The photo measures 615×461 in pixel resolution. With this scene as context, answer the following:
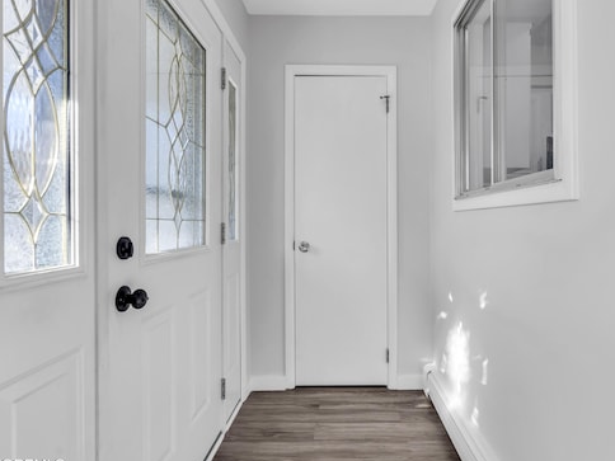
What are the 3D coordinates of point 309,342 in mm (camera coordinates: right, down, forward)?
(17, 729, 3127)

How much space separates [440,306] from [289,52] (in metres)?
1.88

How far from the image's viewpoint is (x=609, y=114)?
0.99m

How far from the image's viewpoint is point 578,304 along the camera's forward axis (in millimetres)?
1123

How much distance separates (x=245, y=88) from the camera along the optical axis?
2993 millimetres

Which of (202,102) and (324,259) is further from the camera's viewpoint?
(324,259)

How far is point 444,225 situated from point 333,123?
997 millimetres

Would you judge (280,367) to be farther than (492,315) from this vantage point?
Yes

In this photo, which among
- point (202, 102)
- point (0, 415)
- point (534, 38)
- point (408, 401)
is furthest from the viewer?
point (408, 401)

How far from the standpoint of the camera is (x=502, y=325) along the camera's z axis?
1.67 meters

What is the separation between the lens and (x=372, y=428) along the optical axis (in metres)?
2.52

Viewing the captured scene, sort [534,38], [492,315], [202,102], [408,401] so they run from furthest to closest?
[408,401], [202,102], [492,315], [534,38]

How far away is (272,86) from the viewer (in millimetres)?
3091

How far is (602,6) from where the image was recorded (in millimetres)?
1003

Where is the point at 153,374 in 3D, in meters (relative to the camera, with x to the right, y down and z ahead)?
(-0.50, 0.47, 1.62)

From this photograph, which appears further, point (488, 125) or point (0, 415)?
point (488, 125)

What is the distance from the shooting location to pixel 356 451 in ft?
7.50

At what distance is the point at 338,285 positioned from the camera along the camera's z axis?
10.2 feet

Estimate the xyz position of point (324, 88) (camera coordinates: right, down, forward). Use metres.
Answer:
(0.12, -0.93, 3.08)

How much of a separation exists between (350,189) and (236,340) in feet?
3.83

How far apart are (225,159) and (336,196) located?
2.84 feet

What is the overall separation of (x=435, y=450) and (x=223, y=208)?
1582mm

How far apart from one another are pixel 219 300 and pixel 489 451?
4.56 ft
